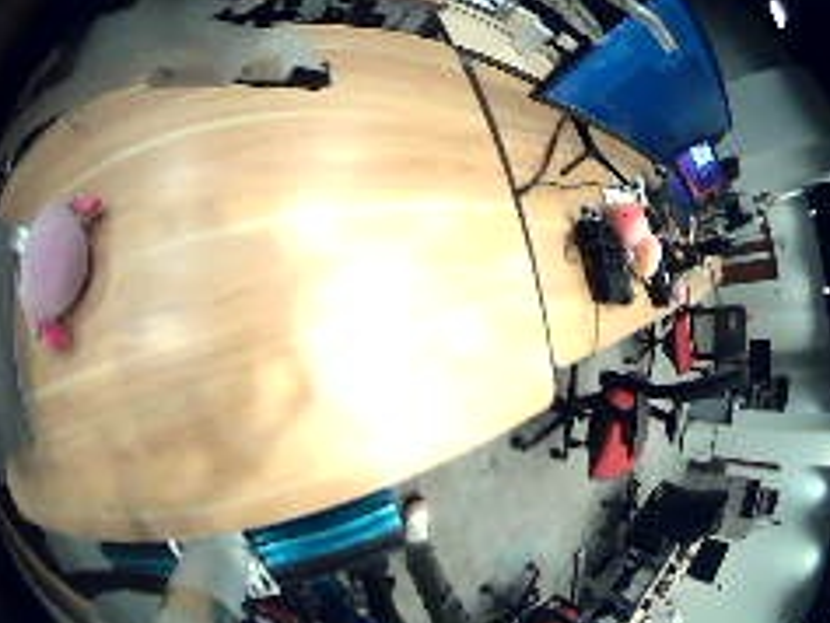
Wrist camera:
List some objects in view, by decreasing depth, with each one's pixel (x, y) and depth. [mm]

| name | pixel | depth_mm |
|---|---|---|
| red office chair | [618, 428] | 857 |
| pink and white plush | [628, 222] | 526 |
| pink plush toy | [628, 222] | 526 |
| black electronic device | [607, 267] | 486 |

